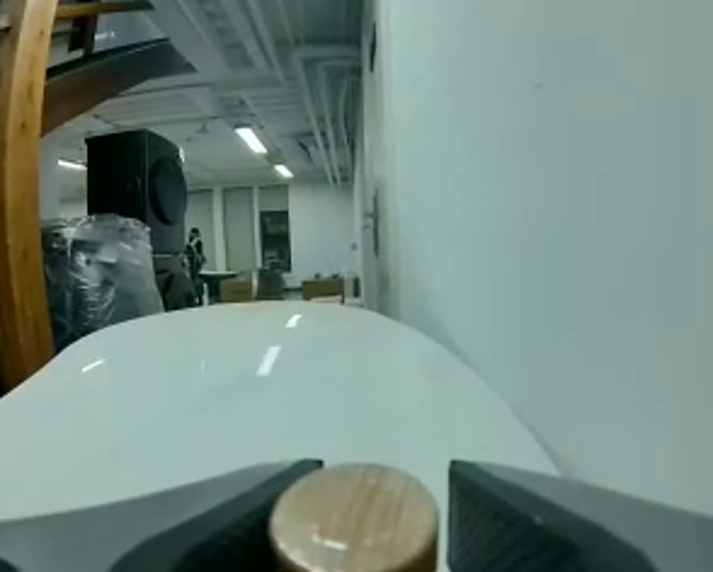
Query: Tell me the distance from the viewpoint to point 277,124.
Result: 270.3 cm
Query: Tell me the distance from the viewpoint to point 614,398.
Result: 12.5 cm
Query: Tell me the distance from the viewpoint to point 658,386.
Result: 10.1 cm
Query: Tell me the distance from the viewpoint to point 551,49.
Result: 15.2 cm
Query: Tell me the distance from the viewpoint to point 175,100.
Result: 221.5 cm
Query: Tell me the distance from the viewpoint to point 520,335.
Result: 21.5 cm
